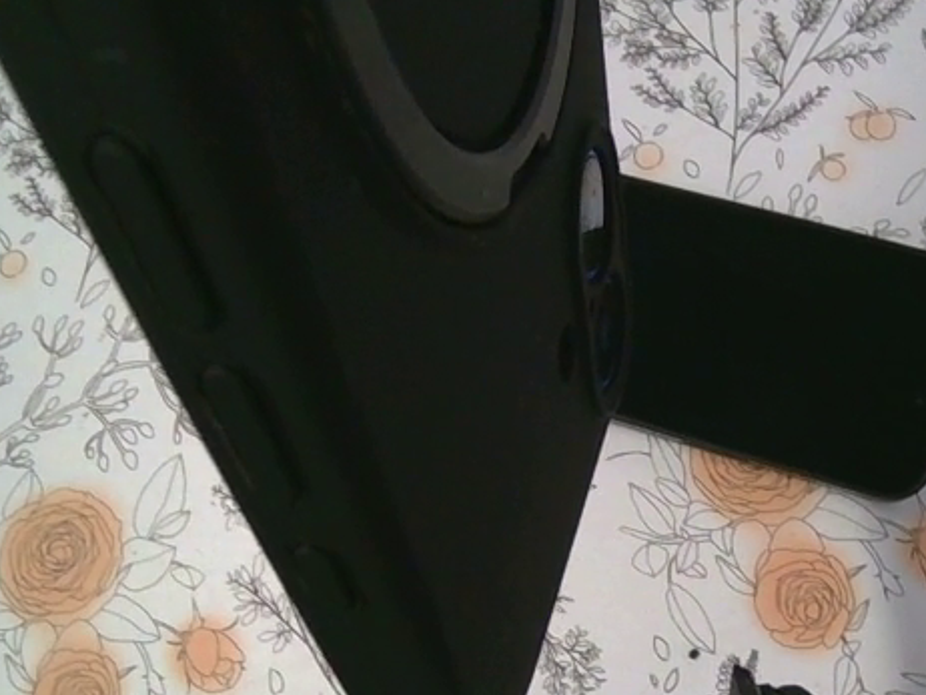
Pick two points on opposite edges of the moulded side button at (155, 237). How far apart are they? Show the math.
Physical span ≈ 1.1 cm
Edge pixels: (107, 135), (198, 329)
Apparent span = √((198 - 107)² + (329 - 135)²) = 214 px
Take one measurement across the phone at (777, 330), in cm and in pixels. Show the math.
Physical span ≈ 7.0 cm
Edge pixels: (745, 457), (806, 221)
Apparent span = √((806 - 745)² + (457 - 221)²) = 244 px
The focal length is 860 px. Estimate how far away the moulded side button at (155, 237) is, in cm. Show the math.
Distance from the camera = focal length × physical span / apparent span = 860 × 1.1 / 214 = 4.4 cm
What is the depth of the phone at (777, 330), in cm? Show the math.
Distance from the camera = focal length × physical span / apparent span = 860 × 7.0 / 244 = 24.7 cm
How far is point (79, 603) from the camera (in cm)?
24.6
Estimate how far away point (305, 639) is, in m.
0.239
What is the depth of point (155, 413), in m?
0.256
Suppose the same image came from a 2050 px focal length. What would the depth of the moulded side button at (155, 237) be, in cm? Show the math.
Distance from the camera = focal length × physical span / apparent span = 2050 × 1.1 / 214 = 10.5 cm
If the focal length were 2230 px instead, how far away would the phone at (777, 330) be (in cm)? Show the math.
Distance from the camera = focal length × physical span / apparent span = 2230 × 7.0 / 244 = 64.0 cm
